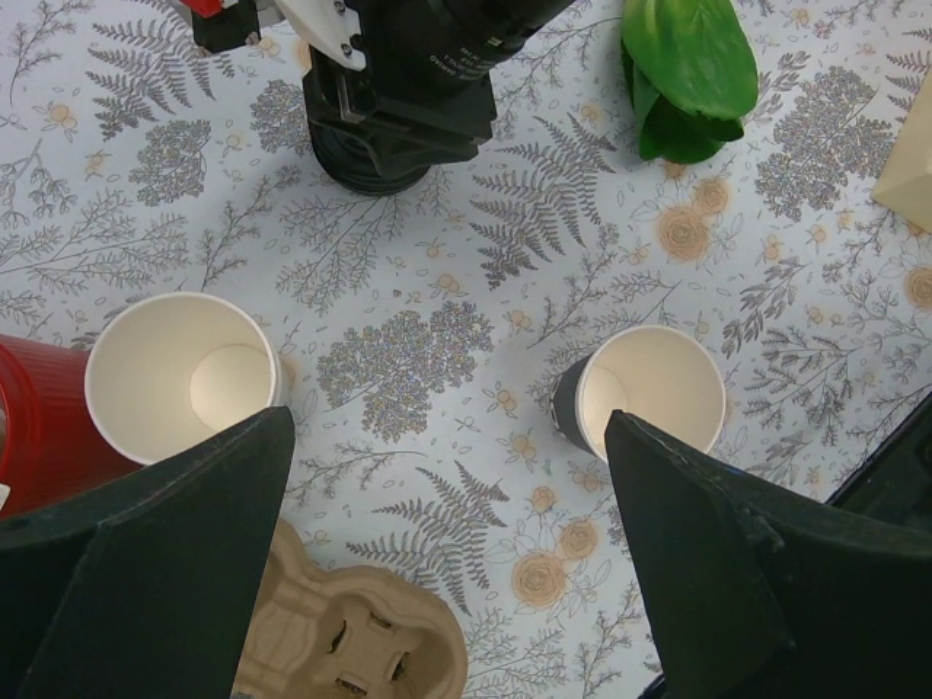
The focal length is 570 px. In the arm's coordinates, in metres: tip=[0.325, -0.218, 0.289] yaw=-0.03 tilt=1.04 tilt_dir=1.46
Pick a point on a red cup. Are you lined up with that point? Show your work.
Red cup: at (56, 457)
Spot straight below the gripper: (399, 435)
Error right in the picture ≈ -0.171 m
Error up in the picture ≈ -0.014 m
Picture right, in the arm's axes = (cos(yaw), sin(yaw)) = (cos(-0.03), sin(-0.03)) = (1.000, -0.030)
Picture up, in the arm's axes = (-sin(yaw), cos(yaw)) = (0.030, 1.000)
Move = error right × picture right + error up × picture up = -0.171 × (1.000, -0.030) + (-0.014) × (0.030, 1.000) = (-0.171, -0.009) m
New position = tip + move = (0.325, -0.218) + (-0.171, -0.009) = (0.154, -0.227) m
Length of the move = √((-0.171)² + (-0.009)²) = 0.171 m
Lined up (within 0.02 m)? 0.171 ≥ 0.02, so no
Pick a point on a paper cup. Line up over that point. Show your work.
Paper cup: at (182, 364)
Spot straight below the gripper: (399, 435)
Error right in the picture ≈ -0.138 m
Error up in the picture ≈ 0.042 m
Picture right, in the arm's axes = (cos(yaw), sin(yaw)) = (cos(-0.03), sin(-0.03)) = (1.000, -0.030)
Picture up, in the arm's axes = (-sin(yaw), cos(yaw)) = (0.030, 1.000)
Move = error right × picture right + error up × picture up = -0.138 × (1.000, -0.030) + 0.042 × (0.030, 1.000) = (-0.137, 0.046) m
New position = tip + move = (0.325, -0.218) + (-0.137, 0.046) = (0.188, -0.172) m
Length of the move = √((-0.137)² + 0.046²) = 0.145 m
Lined up already (within 0.02 m)? 0.145 ≥ 0.02, so no
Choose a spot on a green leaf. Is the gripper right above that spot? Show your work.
Green leaf: at (690, 47)
Spot straight below the gripper: (399, 435)
Error right in the picture ≈ 0.194 m
Error up in the picture ≈ 0.271 m
Picture right, in the arm's axes = (cos(yaw), sin(yaw)) = (cos(-0.03), sin(-0.03)) = (1.000, -0.030)
Picture up, in the arm's axes = (-sin(yaw), cos(yaw)) = (0.030, 1.000)
Move = error right × picture right + error up × picture up = 0.194 × (1.000, -0.030) + 0.271 × (0.030, 1.000) = (0.202, 0.265) m
New position = tip + move = (0.325, -0.218) + (0.202, 0.265) = (0.527, 0.047) m
Length of the move = √(0.202² + 0.265²) = 0.333 m
Lined up (within 0.02 m)? 0.333 ≥ 0.02, so no
